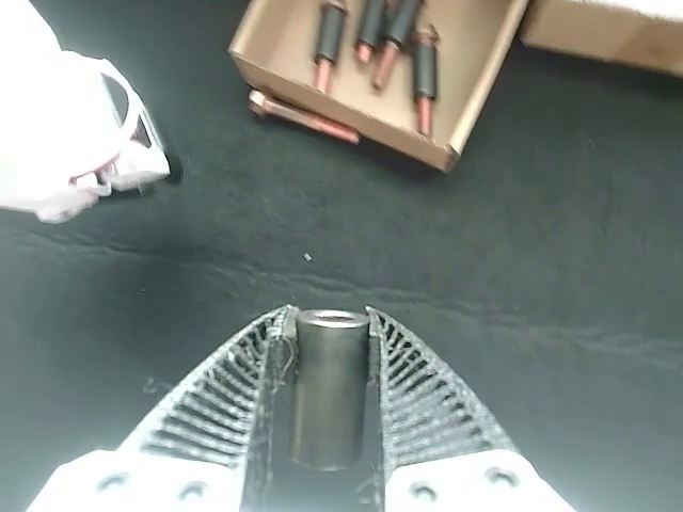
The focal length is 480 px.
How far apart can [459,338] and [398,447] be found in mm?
243

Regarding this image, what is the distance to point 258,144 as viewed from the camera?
1.152 ft

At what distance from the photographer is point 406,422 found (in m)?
0.09

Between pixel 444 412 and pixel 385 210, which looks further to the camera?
pixel 385 210

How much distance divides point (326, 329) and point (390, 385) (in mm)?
27

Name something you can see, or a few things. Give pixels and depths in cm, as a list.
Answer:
- dark cylindrical metal sleeve (332, 396): 12.4 cm

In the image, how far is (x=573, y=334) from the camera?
0.31 m

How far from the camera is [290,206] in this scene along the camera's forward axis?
1.123 feet

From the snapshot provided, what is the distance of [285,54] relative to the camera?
0.35 metres

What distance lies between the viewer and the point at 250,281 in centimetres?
33.6

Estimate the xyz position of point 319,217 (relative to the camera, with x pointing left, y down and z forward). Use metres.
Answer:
(0.014, -0.023, 0.339)

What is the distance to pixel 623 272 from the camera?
31.8cm

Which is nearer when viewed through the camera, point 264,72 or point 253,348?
point 253,348

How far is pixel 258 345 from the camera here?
0.11 meters

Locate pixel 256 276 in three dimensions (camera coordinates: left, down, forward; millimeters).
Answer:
(57, 19, 336)

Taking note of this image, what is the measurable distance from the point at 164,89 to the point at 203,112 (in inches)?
1.37

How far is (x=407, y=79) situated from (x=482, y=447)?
299 mm
